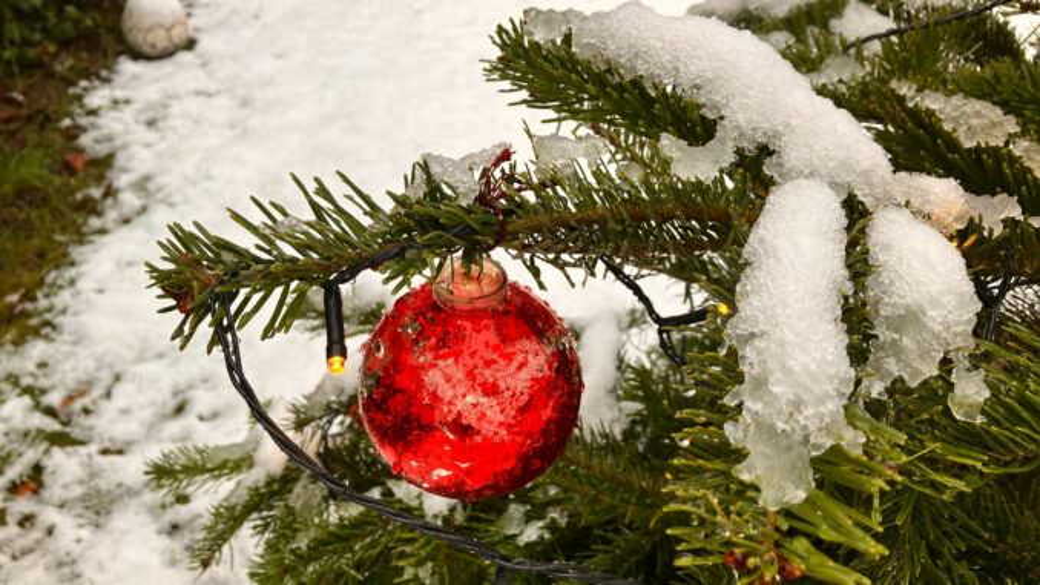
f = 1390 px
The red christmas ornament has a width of 6.2 cm.
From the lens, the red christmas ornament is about 39.2 cm away.
